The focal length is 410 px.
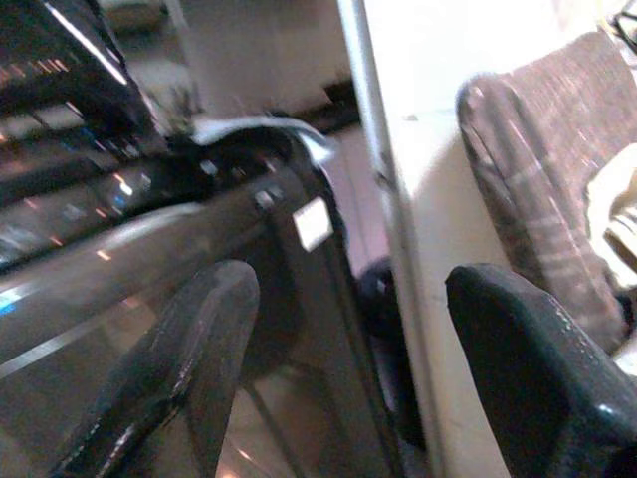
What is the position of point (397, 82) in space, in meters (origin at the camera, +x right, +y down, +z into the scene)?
(0.086, -0.180, 0.465)

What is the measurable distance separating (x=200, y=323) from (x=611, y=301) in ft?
1.170

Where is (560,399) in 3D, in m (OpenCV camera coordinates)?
(0.036, 0.024, 0.060)

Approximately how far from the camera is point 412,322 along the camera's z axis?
24.40 inches

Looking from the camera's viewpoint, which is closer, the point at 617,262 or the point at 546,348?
the point at 546,348

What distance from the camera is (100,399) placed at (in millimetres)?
58

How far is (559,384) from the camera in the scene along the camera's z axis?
6.0cm

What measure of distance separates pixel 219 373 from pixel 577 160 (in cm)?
37.2

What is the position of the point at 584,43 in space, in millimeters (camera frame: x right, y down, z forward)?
(284, -212, 436)

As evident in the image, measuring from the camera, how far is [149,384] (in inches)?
2.35

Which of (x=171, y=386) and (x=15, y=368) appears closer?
(x=171, y=386)

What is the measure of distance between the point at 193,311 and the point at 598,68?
1.701 ft

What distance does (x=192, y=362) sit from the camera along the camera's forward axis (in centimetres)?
6.3

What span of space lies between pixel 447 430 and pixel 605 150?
53.4 cm

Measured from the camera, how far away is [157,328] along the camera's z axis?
0.070 meters

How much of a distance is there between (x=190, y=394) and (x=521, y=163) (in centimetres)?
31.6

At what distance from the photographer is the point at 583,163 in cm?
35.0

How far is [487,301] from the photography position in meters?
0.081

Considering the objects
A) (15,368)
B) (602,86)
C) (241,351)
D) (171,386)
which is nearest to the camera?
(171,386)

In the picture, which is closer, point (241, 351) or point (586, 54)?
point (241, 351)

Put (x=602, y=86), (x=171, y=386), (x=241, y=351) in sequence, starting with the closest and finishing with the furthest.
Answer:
(x=171, y=386) → (x=241, y=351) → (x=602, y=86)

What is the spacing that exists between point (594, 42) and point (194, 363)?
55.7cm

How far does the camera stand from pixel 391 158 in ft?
1.668
